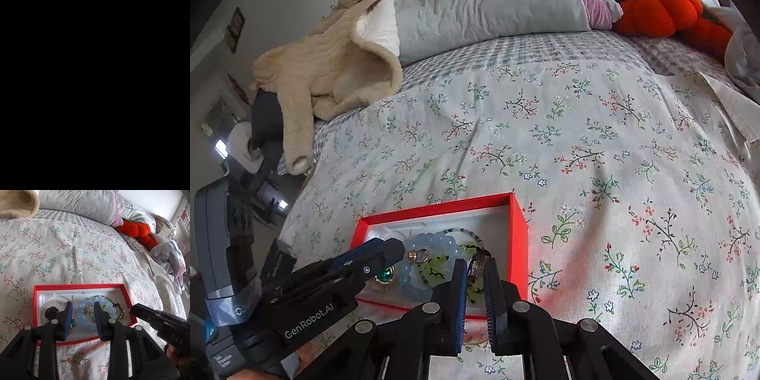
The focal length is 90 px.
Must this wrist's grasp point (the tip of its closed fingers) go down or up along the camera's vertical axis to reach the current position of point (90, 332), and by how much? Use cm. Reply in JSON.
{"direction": "down", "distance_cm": 4.7}

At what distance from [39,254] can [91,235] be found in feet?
0.735

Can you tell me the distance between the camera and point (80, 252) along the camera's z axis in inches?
11.60

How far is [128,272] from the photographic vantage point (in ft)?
1.162

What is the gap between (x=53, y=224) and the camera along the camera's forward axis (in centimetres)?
26.4

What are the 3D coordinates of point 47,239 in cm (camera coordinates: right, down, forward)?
(-16.7, -16.3, 26.0)

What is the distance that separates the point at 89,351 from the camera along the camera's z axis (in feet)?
0.452

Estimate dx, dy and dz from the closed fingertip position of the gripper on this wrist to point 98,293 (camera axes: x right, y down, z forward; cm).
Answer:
(2.5, -1.4, 4.7)

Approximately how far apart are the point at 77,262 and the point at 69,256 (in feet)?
0.127

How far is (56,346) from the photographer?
12.4cm

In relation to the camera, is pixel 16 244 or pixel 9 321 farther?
pixel 16 244

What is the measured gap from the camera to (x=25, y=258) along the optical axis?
0.185 metres

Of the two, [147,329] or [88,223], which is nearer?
[147,329]

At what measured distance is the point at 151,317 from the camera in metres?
0.108

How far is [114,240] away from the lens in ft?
1.301

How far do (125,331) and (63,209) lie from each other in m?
0.674

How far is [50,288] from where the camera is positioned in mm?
132

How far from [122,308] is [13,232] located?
0.452 metres

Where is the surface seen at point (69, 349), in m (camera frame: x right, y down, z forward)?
(-0.041, 0.119, 0.130)

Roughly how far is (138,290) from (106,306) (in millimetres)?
203

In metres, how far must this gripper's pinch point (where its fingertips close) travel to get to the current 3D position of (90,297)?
0.040

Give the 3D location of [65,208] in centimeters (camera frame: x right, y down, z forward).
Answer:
(-17.5, -50.0, 40.4)

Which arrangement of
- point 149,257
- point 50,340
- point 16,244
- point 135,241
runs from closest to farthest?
point 50,340
point 16,244
point 149,257
point 135,241

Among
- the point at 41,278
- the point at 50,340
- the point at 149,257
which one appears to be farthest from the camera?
the point at 149,257

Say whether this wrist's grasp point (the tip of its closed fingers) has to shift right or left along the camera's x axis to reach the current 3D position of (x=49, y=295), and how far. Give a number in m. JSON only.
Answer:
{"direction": "left", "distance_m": 0.057}

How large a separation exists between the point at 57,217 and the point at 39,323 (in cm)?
45.0

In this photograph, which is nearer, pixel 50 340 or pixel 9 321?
pixel 50 340
